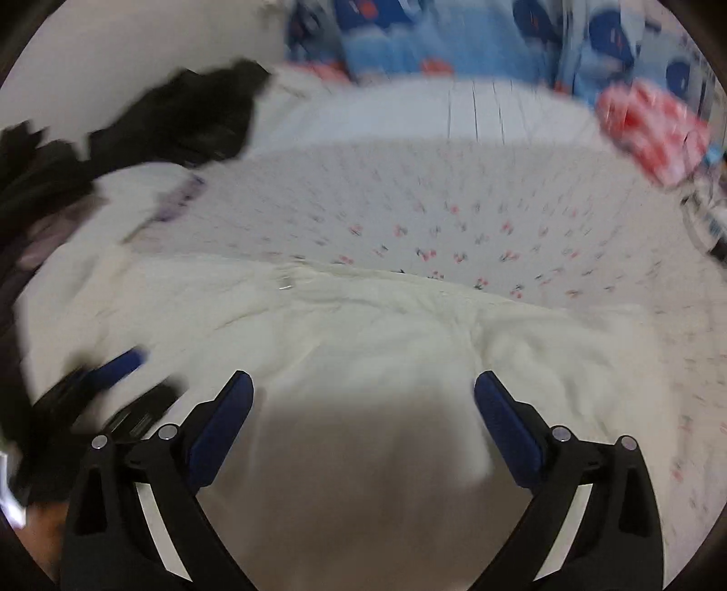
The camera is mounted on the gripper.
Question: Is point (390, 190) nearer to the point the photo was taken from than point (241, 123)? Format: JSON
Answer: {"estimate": true}

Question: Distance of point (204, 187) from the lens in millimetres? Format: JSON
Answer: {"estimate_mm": 484}

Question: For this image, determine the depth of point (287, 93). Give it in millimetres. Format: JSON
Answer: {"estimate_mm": 627}

